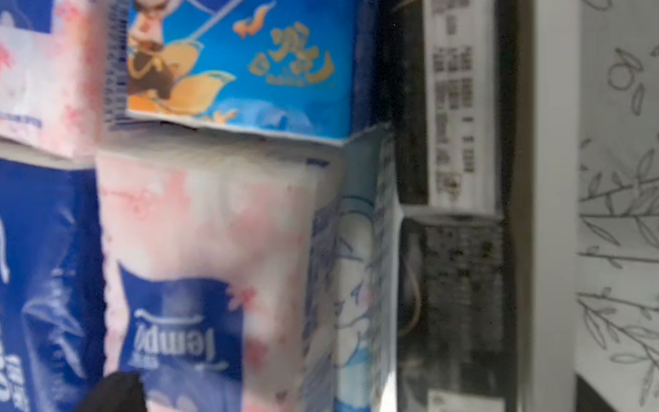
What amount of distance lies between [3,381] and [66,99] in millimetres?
71

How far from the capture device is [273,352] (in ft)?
0.349

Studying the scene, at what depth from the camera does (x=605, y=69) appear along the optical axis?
127 mm

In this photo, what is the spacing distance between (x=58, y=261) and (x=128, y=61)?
4.8cm

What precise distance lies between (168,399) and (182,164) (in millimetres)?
46

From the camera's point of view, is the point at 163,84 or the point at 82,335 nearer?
the point at 163,84

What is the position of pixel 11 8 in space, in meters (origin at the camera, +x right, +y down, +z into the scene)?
(-0.074, -0.043, 0.118)

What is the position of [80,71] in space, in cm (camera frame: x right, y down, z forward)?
(-5.5, -2.8, 11.4)

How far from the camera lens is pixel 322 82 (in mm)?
92

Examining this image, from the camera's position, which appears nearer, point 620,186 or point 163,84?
point 163,84

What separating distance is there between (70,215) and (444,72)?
90mm

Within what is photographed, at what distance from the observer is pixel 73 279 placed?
12.7 centimetres

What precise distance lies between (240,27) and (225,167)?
2.5 centimetres

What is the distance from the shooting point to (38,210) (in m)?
0.127

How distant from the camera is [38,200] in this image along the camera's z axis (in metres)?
0.127

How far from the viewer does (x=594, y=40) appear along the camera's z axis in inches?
4.96

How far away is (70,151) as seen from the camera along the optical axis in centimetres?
11.9

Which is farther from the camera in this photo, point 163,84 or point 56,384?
point 56,384

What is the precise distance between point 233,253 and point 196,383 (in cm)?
2.8

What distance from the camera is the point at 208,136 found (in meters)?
0.113

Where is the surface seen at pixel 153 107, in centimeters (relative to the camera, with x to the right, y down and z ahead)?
(-3.6, -1.9, 10.7)
